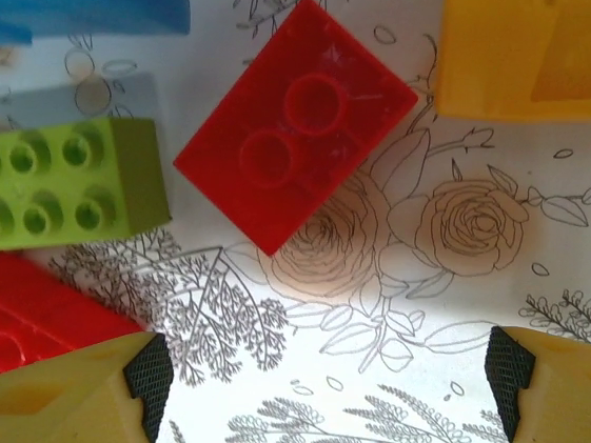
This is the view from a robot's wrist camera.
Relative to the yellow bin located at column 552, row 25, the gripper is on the left.
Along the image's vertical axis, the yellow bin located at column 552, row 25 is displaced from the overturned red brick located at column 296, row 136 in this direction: up.
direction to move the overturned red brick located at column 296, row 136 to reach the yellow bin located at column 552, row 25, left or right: right
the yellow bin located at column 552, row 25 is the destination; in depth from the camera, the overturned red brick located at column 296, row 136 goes closer
